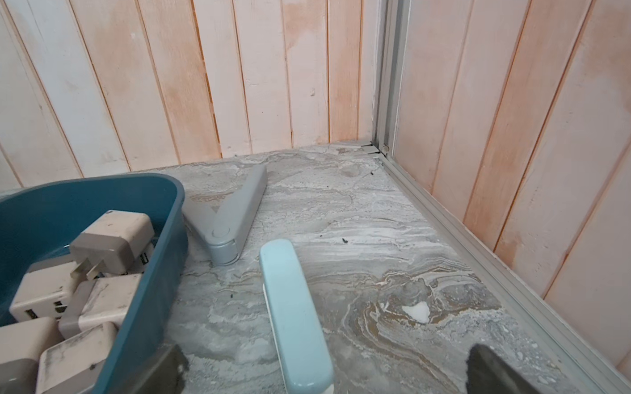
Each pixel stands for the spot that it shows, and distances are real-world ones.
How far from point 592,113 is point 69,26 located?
21.44 inches

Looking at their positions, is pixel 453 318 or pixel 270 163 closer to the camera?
pixel 453 318

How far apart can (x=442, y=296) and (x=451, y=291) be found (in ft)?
0.037

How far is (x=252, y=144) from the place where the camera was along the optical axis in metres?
0.483

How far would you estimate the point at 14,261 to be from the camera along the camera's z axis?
0.890ft

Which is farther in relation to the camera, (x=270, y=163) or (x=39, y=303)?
(x=270, y=163)

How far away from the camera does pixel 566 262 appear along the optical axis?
0.259m

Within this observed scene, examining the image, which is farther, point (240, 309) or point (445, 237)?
point (445, 237)

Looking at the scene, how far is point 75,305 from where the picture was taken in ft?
0.715

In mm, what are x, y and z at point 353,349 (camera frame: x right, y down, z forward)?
(27, 102, 215)

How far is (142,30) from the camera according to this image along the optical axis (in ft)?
1.269

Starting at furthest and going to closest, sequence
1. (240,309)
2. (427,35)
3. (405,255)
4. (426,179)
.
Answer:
(426,179) → (427,35) → (405,255) → (240,309)

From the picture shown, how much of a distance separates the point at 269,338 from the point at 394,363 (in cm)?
9.2

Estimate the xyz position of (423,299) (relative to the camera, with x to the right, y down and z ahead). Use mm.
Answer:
(91, 80, 248)

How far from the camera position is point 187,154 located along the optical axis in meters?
0.468

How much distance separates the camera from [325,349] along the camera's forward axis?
178mm

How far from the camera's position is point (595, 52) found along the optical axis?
213mm

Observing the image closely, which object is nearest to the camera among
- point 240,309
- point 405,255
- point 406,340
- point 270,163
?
point 406,340

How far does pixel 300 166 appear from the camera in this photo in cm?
45.6

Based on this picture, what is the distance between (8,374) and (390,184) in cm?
37.4

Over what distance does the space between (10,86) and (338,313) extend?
472mm

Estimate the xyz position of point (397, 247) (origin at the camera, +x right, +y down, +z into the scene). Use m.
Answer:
(0.084, 0.048, 0.302)

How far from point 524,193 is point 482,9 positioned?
7.10 inches
